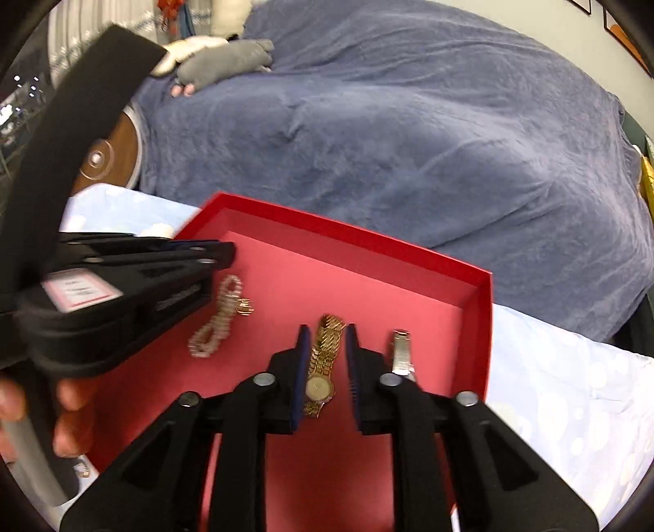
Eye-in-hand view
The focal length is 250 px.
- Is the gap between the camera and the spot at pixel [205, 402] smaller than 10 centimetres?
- yes
